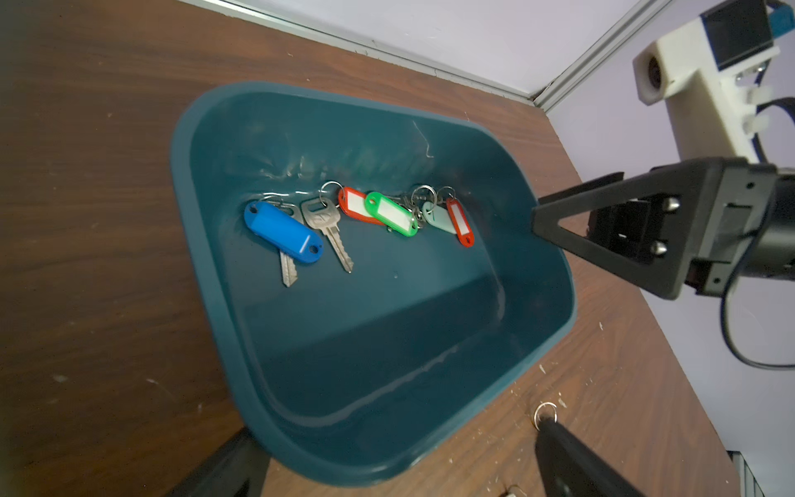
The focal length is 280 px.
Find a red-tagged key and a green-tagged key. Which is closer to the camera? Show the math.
Red-tagged key: at (454, 206), depth ≈ 27.6 cm
Green-tagged key: at (396, 216), depth ≈ 22.3 cm
Comparison: 22.3 < 27.6
Closer: green-tagged key
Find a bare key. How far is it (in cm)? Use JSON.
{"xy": [321, 218], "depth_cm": 19.5}
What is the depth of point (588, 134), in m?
0.554
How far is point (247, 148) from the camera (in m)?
0.147
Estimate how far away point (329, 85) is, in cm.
25.8
